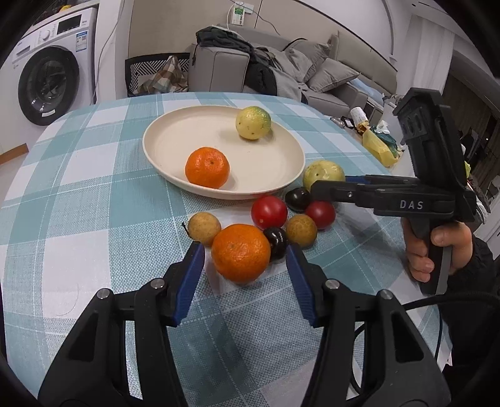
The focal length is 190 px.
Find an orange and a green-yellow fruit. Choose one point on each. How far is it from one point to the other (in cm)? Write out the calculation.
Orange: at (240, 248), depth ~ 11.4 cm
Green-yellow fruit: at (252, 120), depth ~ 23.5 cm
Difference across the image ~ 12.9 cm
Depth difference = 23.5 - 11.4 = 12.1 cm
Distance = sqrt(difference across the image**2 + depth difference**2) = sqrt(12.9**2 + 12.1**2) = 17.7 cm
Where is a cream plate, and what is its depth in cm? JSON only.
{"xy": [266, 164], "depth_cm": 23.5}
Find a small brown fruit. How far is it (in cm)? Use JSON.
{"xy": [301, 228], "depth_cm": 15.0}
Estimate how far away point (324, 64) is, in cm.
114.6
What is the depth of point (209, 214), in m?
0.14
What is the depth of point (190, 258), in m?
0.10
